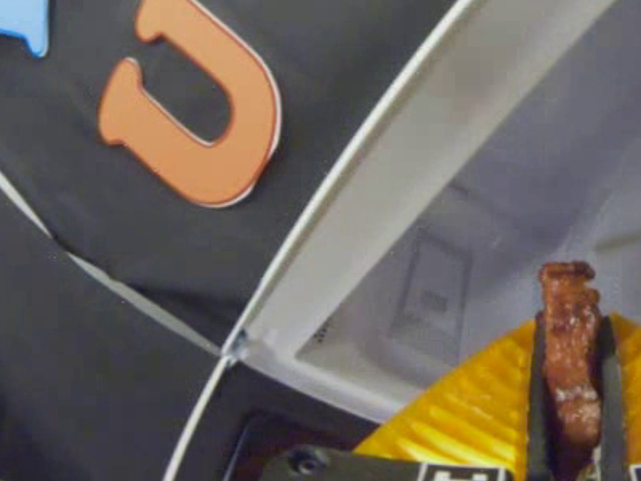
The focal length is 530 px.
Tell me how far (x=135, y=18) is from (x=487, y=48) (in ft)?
2.251

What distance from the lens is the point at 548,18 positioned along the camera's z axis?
104 millimetres

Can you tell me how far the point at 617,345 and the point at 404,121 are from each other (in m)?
0.088

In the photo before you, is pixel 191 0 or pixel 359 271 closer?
pixel 359 271

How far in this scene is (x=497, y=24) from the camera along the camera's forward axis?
0.361 ft

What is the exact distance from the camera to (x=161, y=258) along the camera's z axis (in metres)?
0.857

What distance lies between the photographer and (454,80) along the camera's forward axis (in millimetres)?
124

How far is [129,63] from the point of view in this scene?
688 mm

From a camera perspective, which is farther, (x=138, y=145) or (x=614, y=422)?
(x=138, y=145)

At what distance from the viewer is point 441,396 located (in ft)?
0.344

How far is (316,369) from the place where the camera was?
9.52 inches

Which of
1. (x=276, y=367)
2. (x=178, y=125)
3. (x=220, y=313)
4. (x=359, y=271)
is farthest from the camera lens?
(x=220, y=313)

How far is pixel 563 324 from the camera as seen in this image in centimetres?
11.4

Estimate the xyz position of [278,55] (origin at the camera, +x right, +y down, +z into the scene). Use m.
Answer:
(-0.065, -0.250, 0.608)

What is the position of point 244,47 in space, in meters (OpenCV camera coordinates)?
(-0.113, -0.262, 0.617)

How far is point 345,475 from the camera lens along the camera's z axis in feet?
0.254

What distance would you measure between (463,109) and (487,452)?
9.7 cm

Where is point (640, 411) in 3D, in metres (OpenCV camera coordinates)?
(0.057, 0.042, 0.083)

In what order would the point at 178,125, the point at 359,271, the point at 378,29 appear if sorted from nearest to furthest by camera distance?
the point at 359,271 < the point at 378,29 < the point at 178,125

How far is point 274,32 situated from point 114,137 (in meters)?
0.342

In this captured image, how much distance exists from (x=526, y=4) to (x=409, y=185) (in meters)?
0.070

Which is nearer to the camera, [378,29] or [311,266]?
[311,266]

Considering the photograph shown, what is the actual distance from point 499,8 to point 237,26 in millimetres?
574
